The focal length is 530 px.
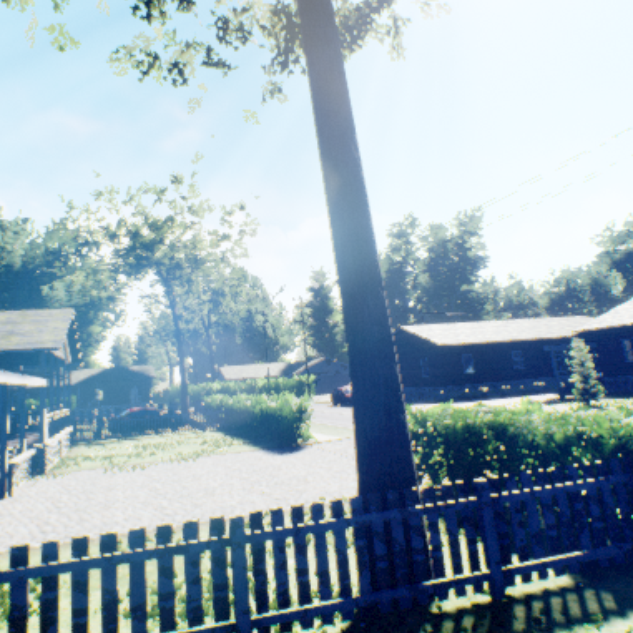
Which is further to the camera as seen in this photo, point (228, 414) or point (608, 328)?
point (608, 328)

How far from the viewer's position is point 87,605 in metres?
5.23

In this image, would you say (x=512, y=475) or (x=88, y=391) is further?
(x=88, y=391)

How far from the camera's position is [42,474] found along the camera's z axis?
1857cm

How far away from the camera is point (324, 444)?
2184 centimetres

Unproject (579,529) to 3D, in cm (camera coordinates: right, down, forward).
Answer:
(322, 261, 729)

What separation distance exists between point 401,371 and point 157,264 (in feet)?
83.9

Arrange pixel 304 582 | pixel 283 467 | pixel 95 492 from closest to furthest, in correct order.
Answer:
1. pixel 304 582
2. pixel 95 492
3. pixel 283 467

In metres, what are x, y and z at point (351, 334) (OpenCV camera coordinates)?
(0.42, 0.21, 7.18)

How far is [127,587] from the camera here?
24.8 ft

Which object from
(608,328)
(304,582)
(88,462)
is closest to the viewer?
(304,582)

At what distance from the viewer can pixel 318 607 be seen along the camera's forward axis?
5.98m

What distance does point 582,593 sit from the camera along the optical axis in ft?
22.1

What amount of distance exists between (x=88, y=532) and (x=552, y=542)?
27.3 ft

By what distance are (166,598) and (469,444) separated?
6851 mm

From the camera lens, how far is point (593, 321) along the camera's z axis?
41.4 meters

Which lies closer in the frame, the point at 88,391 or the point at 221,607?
the point at 221,607

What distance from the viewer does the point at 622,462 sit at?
26.7 feet

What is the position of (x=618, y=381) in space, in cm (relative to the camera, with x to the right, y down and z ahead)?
(2061, 425, 3976)

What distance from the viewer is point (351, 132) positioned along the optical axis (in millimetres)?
7322

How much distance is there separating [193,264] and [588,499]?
142ft

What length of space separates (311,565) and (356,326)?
365 centimetres

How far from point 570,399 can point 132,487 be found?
91.4 ft
